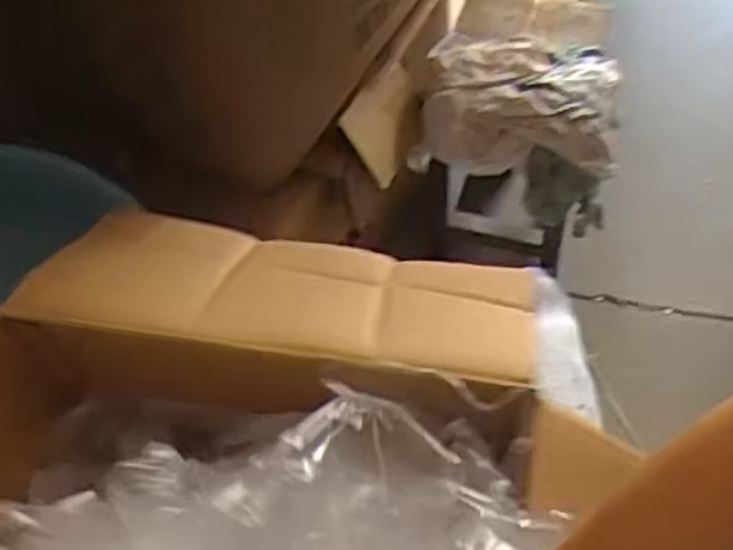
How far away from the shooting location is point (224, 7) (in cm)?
114.7

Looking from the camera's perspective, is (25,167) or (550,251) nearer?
(25,167)

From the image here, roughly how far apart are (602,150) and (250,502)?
3.101ft

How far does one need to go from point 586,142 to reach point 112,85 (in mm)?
684

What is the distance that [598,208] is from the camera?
1.403 metres

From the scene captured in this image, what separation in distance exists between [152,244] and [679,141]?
4.110 feet

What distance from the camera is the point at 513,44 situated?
133.1cm

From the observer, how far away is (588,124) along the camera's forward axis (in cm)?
125.7

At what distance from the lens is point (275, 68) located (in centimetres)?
128.8

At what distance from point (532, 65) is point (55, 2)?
653 millimetres

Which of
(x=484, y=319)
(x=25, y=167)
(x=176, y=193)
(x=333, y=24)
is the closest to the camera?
(x=484, y=319)

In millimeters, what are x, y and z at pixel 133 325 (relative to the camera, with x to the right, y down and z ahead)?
(-183, 43, 727)

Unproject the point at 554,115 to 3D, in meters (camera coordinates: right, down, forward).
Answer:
(0.281, -0.235, 1.251)

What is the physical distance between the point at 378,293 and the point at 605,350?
835 millimetres

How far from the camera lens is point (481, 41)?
1342mm

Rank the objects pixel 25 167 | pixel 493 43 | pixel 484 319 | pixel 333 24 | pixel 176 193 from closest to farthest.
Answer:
pixel 484 319
pixel 25 167
pixel 333 24
pixel 493 43
pixel 176 193

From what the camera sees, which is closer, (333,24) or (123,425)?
(123,425)

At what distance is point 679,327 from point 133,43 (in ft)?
3.425

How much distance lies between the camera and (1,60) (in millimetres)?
1374

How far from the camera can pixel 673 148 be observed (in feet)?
5.626

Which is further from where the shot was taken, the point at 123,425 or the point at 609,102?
the point at 609,102

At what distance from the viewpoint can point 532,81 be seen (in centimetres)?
128.5

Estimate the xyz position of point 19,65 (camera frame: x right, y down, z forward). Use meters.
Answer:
(-0.483, -0.295, 1.348)
